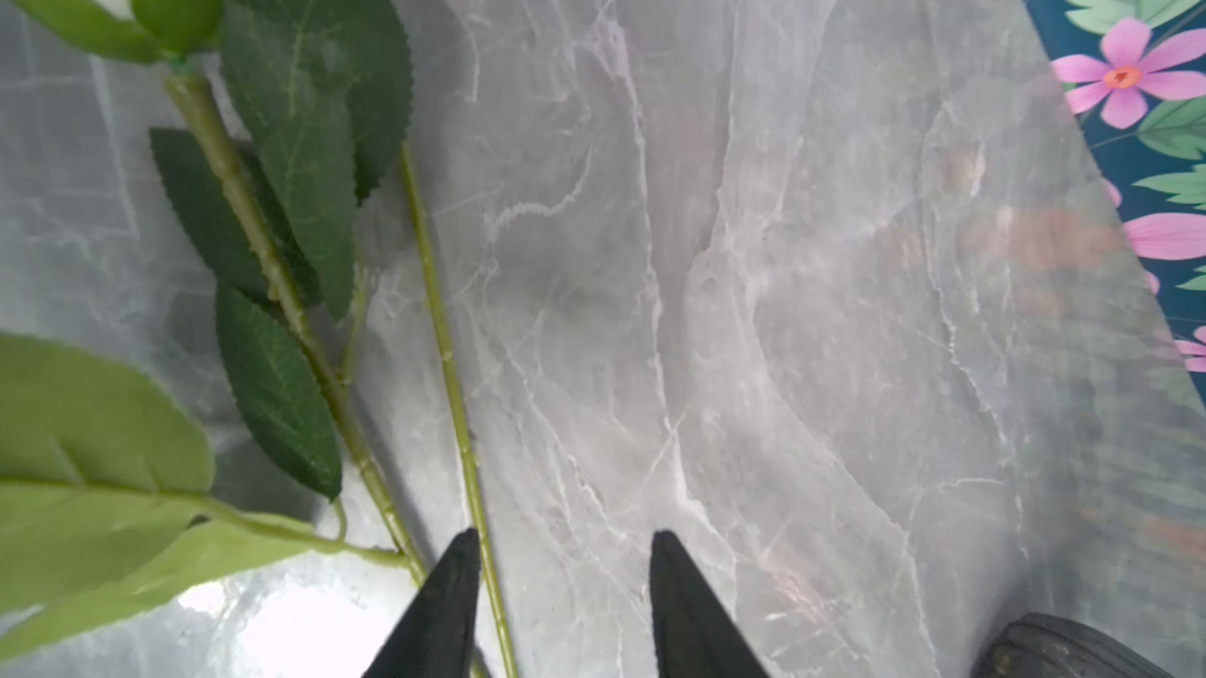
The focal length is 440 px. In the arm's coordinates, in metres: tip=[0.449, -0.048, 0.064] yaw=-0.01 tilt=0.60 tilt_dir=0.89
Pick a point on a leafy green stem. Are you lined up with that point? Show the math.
Leafy green stem: at (441, 313)
Going straight down, the gripper lands at: (515, 475)
Offset right in the picture ≈ -0.021 m
Offset up in the picture ≈ 0.048 m
Picture right, in the arm's axes = (cos(yaw), sin(yaw)) = (cos(-0.01), sin(-0.01)) = (1.000, -0.010)
Picture up, in the arm's axes = (-sin(yaw), cos(yaw)) = (0.010, 1.000)
Move = offset right × picture right + offset up × picture up = -0.021 × (1.000, -0.010) + 0.048 × (0.010, 1.000) = (-0.021, 0.048) m
New position = tip + move = (0.449, -0.048) + (-0.021, 0.048) = (0.428, 0.000) m
Distance to move = √((-0.021)² + 0.048²) = 0.052 m
Lined up (within 0.02 m)? 0.052 ≥ 0.02, so no
